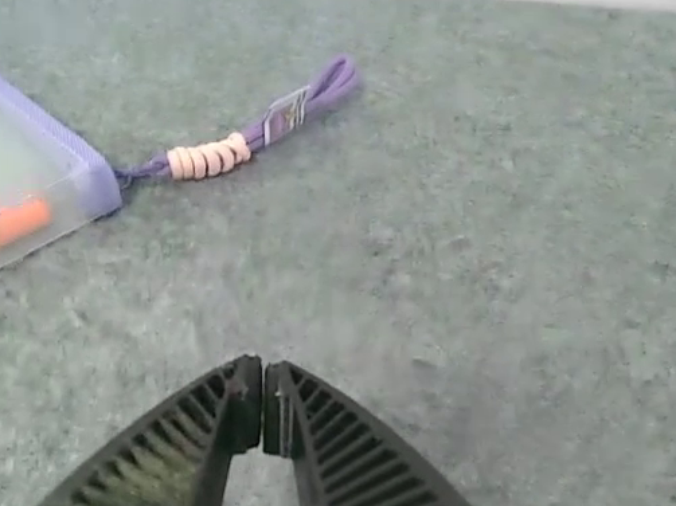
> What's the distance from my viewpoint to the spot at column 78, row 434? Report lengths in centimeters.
Roughly 21.7 cm
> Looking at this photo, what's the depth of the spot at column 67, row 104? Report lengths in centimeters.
Roughly 33.4 cm
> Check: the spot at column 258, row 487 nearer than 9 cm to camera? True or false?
False
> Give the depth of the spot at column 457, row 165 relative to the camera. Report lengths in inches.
Roughly 13.7 in
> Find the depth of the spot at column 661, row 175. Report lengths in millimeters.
Roughly 368 mm
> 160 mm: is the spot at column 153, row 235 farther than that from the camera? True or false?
True
